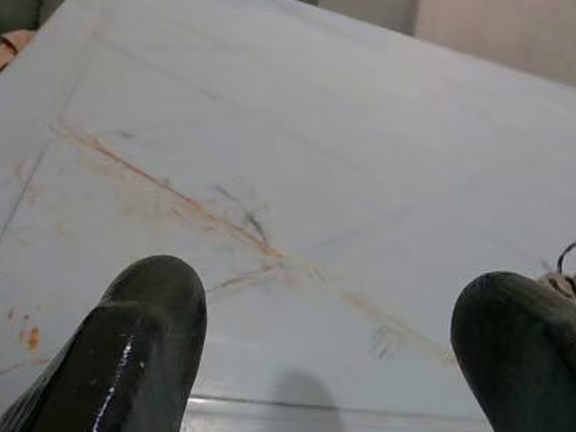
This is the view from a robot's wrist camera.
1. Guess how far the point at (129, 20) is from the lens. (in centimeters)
From the viewpoint of this photo, the point at (129, 20) is 46.7 centimeters away.
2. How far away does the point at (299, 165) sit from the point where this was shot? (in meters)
The point at (299, 165) lies at roughly 0.301 meters from the camera.
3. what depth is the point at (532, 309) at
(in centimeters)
Relative to the camera, the point at (532, 309) sits at a depth of 8.4 centimeters.
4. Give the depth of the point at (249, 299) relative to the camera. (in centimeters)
Seen from the camera, the point at (249, 299) lies at a depth of 19.0 centimeters.
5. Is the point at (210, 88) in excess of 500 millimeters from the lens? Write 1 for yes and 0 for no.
0
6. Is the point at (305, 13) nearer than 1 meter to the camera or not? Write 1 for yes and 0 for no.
1
